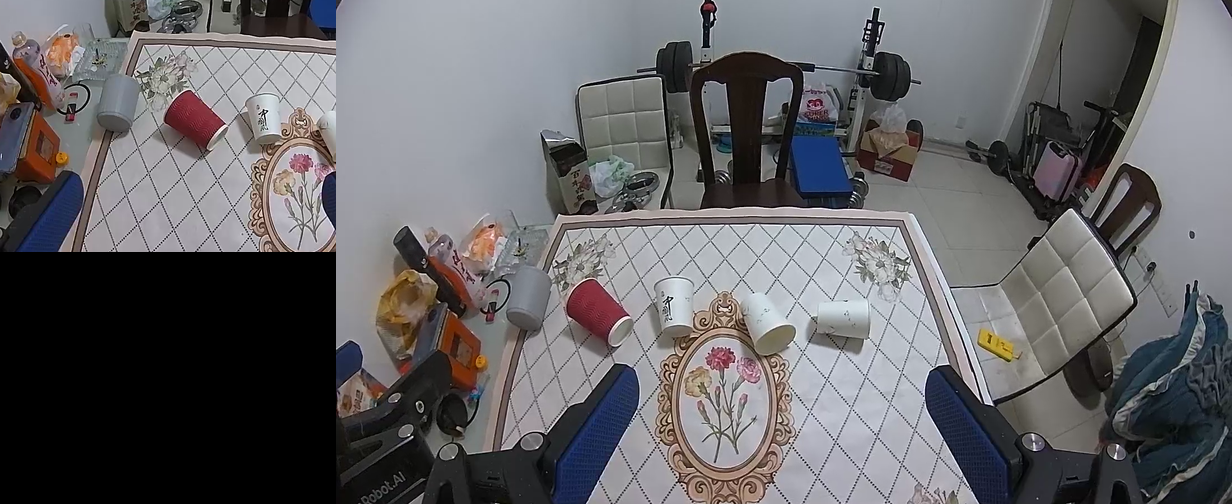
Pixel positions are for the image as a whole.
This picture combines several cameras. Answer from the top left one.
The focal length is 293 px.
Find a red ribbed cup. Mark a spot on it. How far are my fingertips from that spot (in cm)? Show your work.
Where the fingertips would meet: pixel (199, 163), depth ≈ 13.1 cm
Red ribbed cup: pixel (195, 119), depth ≈ 54.9 cm
Ahead = object depth − fingertip depth = 54.9 − 13.1 = 41.8 cm
Right of the fingertips ≈ -0.8 cm
Down from the fingertips ≈ 2.5 cm
Straight-line distance = √(ahead² + right² + down²) = √(41.8² + (-0.8)² + 2.5²) = 41.9 cm
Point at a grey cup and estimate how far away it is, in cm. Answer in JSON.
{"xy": [117, 101], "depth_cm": 58.0}
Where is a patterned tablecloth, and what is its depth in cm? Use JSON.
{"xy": [199, 220], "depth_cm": 48.7}
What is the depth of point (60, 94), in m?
0.653
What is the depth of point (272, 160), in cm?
55.7
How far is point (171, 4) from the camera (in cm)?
135.4
